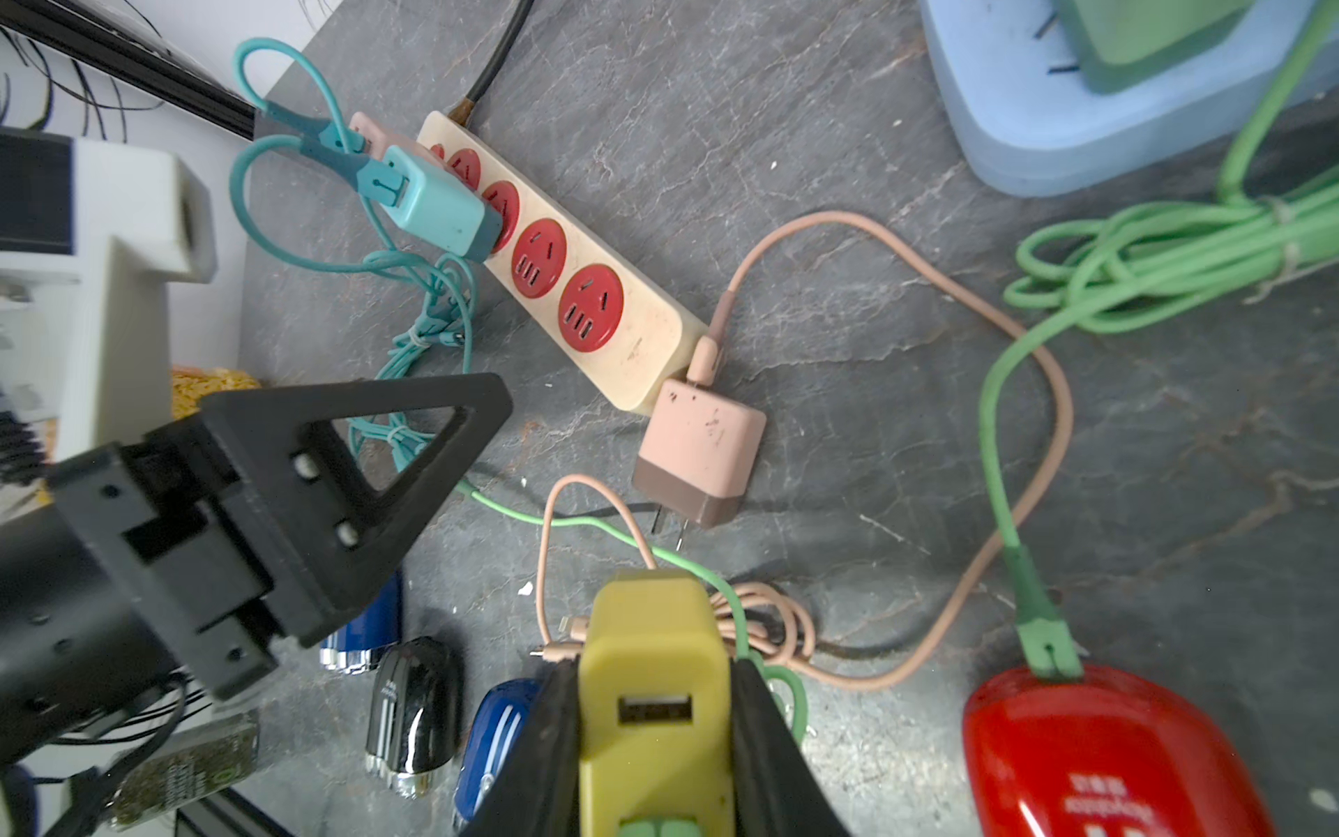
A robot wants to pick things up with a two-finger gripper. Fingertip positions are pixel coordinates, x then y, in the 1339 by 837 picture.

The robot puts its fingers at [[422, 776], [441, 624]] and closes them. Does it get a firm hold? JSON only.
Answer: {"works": true}

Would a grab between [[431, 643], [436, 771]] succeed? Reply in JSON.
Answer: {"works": false, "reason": "too_narrow"}

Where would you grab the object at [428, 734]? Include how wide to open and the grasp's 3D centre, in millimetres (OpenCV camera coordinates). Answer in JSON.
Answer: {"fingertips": [[429, 625], [434, 793]], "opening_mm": 85, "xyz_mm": [-131, 159, 277]}

